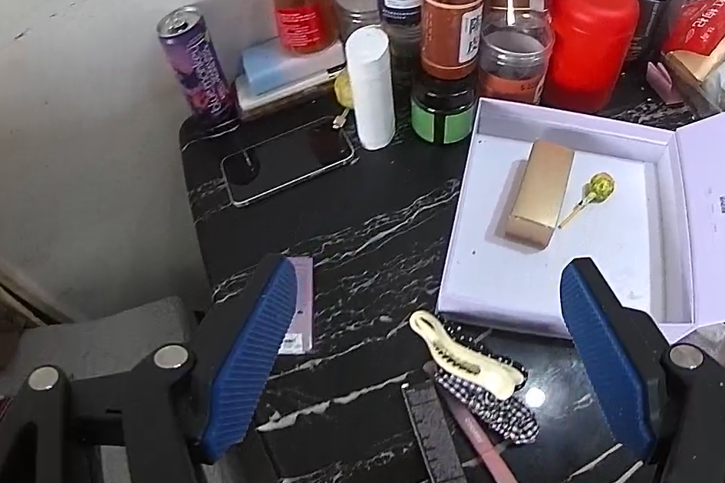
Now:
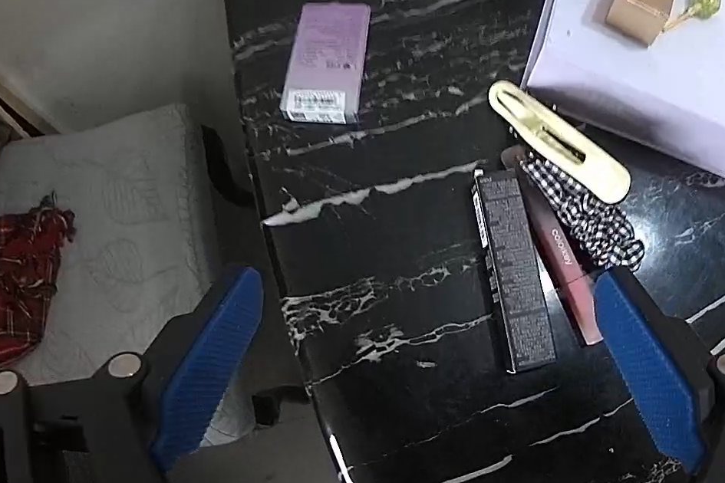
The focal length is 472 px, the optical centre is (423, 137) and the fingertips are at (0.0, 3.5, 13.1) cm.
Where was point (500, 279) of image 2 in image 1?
[427, 458]
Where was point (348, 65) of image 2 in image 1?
[301, 311]
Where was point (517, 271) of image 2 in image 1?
[439, 452]
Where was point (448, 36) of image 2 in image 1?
[376, 272]
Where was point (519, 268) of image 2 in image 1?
[441, 450]
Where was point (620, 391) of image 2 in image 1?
out of view
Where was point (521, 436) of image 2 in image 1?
out of view
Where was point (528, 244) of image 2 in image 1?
[447, 432]
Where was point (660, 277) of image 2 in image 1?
[561, 439]
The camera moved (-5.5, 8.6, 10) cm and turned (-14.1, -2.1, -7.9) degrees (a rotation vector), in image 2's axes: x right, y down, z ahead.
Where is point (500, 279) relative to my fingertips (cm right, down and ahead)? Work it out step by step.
In image 1: (427, 458)
Lens distortion: too large to triangulate
Depth by eye ≈ 24.7 cm
Right of the camera ≈ 4.2 cm
Down from the camera ≈ 7.7 cm
Offset = (right, down, depth) - fingertips = (4.2, 7.7, 24.7) - (0.0, 3.5, 13.1) = (4.2, 4.2, 11.6) cm
Is that point where the fingertips would close? no
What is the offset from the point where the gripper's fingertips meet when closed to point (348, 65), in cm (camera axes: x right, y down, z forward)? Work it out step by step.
In image 1: (301, 311)
Lens distortion: too large to triangulate
Depth by eye ≈ 30.6 cm
Right of the camera ≈ -5.0 cm
Down from the camera ≈ -4.8 cm
Offset = (right, down, depth) - fingertips = (-5.0, -4.8, 30.6) - (0.0, 3.5, 13.1) = (-5.0, -8.3, 17.5) cm
Is that point where the fingertips would close? no
